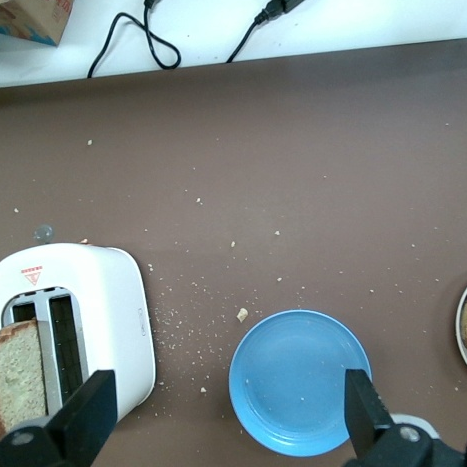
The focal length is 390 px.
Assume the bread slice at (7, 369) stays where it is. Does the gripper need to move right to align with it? nope
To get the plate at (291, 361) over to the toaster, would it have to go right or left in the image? left
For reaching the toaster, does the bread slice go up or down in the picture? up
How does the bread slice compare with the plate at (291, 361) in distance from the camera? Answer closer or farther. closer
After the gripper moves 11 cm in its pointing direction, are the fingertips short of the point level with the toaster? yep
